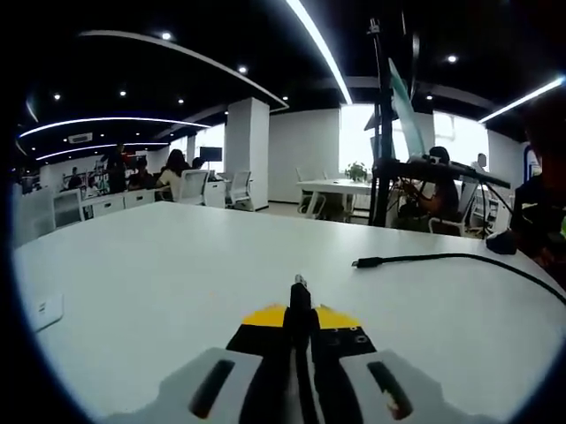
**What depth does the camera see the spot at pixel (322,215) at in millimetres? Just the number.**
2433

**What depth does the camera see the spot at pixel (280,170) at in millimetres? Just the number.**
5004

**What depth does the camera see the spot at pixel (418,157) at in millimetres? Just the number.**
302

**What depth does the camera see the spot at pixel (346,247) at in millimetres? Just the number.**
252

